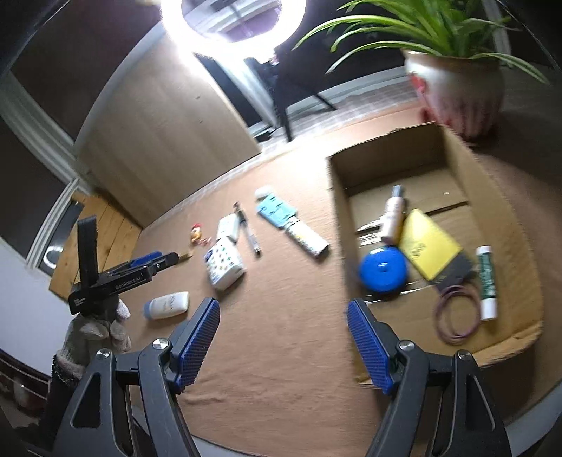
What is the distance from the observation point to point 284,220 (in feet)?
1.081

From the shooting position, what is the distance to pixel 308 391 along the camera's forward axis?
0.189 metres

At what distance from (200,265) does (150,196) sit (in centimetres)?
41.1

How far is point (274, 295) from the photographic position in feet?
0.903

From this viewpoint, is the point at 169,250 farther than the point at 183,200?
No

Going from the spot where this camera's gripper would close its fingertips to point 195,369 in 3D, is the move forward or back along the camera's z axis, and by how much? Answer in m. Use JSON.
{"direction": "back", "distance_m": 0.057}

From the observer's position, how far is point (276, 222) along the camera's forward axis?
33.5 cm

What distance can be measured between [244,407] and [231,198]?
1.290ft

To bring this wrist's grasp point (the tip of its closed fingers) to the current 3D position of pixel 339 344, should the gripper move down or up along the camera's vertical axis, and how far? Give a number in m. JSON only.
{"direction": "down", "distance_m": 0.068}

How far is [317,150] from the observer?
0.386 meters

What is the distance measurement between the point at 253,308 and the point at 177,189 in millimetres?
489

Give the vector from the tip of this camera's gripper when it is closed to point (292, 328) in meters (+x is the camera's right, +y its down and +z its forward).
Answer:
(0.011, 0.063, 0.110)

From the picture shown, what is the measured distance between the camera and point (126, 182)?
573mm

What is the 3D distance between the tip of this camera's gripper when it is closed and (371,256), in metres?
0.128

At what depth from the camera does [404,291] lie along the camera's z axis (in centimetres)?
18.7

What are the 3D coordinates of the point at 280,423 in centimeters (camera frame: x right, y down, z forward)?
(-0.2, 20.1, 18.1)

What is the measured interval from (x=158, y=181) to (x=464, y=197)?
725 mm

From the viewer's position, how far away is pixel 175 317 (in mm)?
359

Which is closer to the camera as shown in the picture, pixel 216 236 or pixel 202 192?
pixel 216 236

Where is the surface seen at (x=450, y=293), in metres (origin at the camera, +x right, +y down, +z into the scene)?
(0.160, 0.047, 0.157)

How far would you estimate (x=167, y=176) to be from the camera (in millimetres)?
558

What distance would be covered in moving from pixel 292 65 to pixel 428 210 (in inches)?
20.10

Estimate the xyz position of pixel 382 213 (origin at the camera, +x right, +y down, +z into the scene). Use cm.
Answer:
(12.3, -3.7, 24.4)

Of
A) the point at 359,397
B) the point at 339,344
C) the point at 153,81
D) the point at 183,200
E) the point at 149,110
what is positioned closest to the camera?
the point at 359,397

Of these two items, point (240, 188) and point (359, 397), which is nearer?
point (359, 397)

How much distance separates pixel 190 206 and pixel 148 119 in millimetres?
280

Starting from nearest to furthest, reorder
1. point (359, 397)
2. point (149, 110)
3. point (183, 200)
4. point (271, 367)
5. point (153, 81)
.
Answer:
point (359, 397) → point (271, 367) → point (153, 81) → point (149, 110) → point (183, 200)
